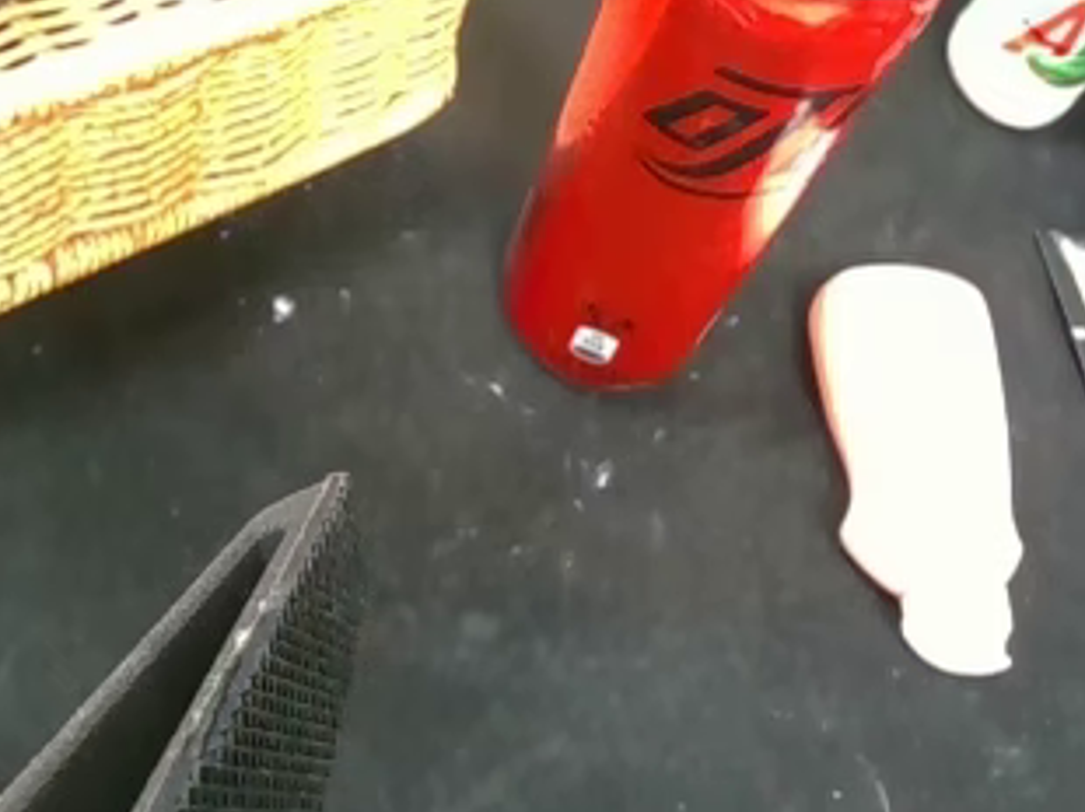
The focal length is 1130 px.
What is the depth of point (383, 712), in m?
0.254
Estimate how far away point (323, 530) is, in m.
0.107
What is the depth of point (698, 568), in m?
0.295
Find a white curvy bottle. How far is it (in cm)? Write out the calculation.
Location: (897, 323)
Opposite edges: (893, 269), (952, 674)
Apparent size = √((952 - 893)² + (674 - 269)²) = 409 px
Actual size ≈ 11.6 cm
Distance = focal length · actual size / apparent size = 1130 · 11.6 / 409 = 32.0 cm
